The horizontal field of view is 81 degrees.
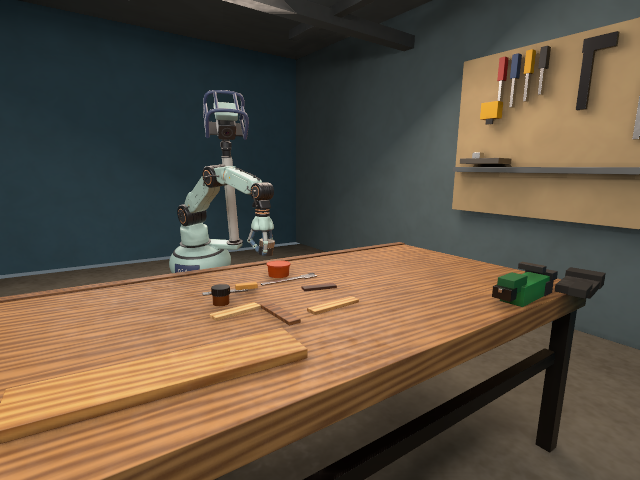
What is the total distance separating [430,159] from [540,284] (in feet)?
10.14

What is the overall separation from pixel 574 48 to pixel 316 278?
2953 millimetres

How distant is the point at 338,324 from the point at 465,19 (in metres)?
3.92

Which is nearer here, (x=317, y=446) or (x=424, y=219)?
(x=317, y=446)

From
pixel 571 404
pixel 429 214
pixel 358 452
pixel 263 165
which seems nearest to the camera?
pixel 358 452

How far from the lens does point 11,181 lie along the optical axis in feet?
14.88

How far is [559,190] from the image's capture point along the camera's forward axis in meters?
3.18

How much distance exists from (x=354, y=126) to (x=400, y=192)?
130.9cm

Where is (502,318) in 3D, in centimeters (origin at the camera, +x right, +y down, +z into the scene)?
(64.4, 27.7, 131.4)

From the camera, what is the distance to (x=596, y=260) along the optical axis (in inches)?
121.98

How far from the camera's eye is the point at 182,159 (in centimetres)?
563.7

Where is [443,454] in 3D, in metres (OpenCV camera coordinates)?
(0.598, 1.039, 1.804)

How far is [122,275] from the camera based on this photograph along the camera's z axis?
469.6cm

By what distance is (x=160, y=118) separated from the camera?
5.37 meters

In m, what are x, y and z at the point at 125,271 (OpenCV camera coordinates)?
(-2.547, 0.412, 4.878)

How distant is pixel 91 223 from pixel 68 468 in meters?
5.24

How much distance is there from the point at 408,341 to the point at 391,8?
14.653 ft

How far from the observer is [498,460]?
5.814 ft

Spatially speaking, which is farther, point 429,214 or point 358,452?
point 429,214

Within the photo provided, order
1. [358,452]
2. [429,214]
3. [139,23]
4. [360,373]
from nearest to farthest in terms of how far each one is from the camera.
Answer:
[360,373] < [358,452] < [429,214] < [139,23]

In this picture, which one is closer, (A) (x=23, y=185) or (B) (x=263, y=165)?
(A) (x=23, y=185)

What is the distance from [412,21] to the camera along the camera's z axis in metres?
4.39

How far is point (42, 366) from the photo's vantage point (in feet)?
3.12
